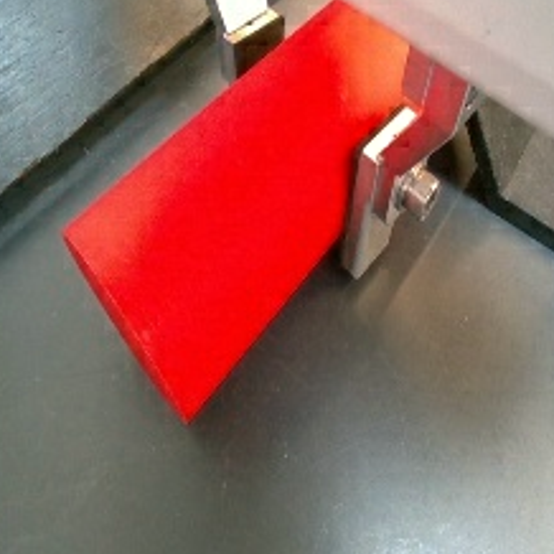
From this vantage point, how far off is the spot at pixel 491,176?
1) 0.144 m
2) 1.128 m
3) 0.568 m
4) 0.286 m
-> 1
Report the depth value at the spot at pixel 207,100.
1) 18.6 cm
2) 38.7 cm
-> 1
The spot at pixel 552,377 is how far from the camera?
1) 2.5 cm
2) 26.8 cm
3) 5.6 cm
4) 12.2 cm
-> 4
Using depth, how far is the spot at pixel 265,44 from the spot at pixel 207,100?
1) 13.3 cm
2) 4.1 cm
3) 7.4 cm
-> 2
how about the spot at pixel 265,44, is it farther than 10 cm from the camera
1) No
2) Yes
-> 2
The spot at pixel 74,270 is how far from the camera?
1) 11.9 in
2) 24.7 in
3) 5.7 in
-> 3
